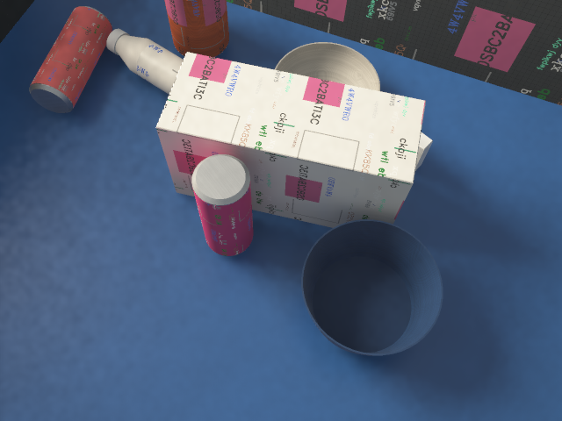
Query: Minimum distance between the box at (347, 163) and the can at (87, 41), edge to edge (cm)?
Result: 14.9
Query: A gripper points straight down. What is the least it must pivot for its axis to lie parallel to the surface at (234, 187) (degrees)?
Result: 89
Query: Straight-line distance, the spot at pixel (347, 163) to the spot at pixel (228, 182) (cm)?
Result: 11.0
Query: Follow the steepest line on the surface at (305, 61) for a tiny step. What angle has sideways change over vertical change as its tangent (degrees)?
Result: 35
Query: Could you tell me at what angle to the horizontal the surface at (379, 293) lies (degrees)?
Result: 0
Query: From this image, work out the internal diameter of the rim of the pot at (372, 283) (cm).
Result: 13.1
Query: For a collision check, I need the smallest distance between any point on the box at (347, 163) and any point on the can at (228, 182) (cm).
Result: 1.0
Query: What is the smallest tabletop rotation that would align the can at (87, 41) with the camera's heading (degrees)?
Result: 12
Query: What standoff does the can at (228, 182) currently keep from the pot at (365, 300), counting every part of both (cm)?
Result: 6.9
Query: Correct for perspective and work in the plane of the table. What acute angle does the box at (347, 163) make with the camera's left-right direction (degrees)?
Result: 13
